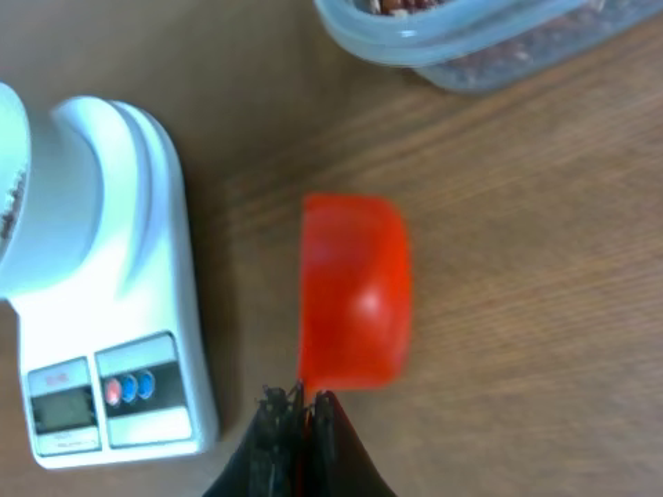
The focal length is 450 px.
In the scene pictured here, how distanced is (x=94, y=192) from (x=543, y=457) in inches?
9.45

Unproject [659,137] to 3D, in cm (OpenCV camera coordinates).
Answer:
(11.3, -3.8, 16.0)

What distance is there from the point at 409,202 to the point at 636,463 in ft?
0.40

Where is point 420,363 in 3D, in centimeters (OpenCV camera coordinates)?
(3.7, 4.8, 18.7)

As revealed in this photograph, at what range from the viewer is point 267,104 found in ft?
0.81

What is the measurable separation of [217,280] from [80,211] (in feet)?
0.26

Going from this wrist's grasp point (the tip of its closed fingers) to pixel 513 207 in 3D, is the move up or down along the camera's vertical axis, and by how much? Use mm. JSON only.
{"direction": "up", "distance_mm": 51}

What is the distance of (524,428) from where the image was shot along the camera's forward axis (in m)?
0.17

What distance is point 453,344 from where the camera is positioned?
0.18m

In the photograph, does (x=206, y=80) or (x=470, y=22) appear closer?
(x=470, y=22)

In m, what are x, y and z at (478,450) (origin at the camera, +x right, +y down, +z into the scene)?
(0.056, 0.077, 0.173)

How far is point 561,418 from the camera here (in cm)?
16.2

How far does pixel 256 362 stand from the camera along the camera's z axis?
0.744 feet

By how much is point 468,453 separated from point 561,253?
0.08 metres

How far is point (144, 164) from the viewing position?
24.2 centimetres

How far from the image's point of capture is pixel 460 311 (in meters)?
0.18

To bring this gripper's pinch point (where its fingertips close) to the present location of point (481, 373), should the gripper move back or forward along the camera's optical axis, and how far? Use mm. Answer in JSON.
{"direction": "forward", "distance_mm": 81}

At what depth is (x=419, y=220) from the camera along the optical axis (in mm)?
196

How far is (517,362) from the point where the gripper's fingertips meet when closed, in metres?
0.11

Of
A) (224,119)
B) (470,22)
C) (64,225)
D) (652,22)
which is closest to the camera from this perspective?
(470,22)

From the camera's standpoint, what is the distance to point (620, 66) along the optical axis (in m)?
0.17

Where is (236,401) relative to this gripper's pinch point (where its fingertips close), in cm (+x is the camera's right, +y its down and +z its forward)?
(-4.4, 4.4, 13.4)

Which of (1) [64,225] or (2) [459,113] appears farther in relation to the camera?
(1) [64,225]

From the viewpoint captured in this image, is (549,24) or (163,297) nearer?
(549,24)

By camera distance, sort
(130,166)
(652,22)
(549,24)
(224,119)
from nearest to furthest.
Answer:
(549,24), (652,22), (130,166), (224,119)

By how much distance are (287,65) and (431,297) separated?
0.486 ft

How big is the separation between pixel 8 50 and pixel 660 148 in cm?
52.7
